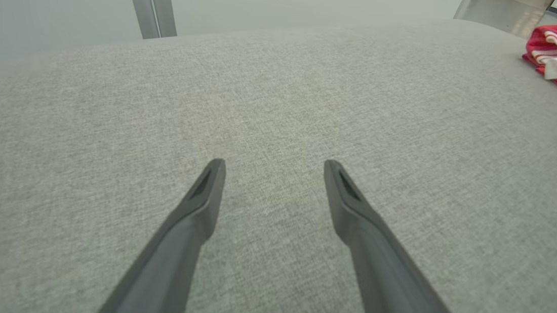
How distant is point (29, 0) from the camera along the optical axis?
0.39 meters

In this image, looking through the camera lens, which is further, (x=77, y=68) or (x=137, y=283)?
(x=77, y=68)

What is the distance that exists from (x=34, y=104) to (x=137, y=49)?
0.11 metres

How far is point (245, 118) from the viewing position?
0.16m

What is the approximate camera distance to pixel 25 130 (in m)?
0.13

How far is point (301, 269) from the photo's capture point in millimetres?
101

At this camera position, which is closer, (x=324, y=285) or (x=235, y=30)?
(x=324, y=285)

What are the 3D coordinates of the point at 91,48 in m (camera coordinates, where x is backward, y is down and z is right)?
(-0.227, -0.106, -0.182)

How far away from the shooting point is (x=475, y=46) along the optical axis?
12.85 inches

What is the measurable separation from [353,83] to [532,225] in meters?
0.14

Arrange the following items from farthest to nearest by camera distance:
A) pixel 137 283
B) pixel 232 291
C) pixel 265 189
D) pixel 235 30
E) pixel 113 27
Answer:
1. pixel 235 30
2. pixel 113 27
3. pixel 265 189
4. pixel 232 291
5. pixel 137 283

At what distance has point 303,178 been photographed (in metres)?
0.13

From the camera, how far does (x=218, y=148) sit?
139mm

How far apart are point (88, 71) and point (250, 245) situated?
19.6cm

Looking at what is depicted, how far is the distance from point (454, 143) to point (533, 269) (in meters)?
0.08

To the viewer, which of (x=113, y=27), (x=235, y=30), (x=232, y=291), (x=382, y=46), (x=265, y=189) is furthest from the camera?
(x=235, y=30)

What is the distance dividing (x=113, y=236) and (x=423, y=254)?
135 millimetres

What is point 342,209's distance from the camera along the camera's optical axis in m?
0.08

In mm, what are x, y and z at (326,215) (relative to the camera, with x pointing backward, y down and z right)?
(-119, 28, 23)

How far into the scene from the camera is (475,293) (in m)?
0.10

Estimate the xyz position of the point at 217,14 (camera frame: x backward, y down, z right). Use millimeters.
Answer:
(-542, -322, -135)

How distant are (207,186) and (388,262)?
0.192ft

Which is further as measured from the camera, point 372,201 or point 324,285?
point 372,201
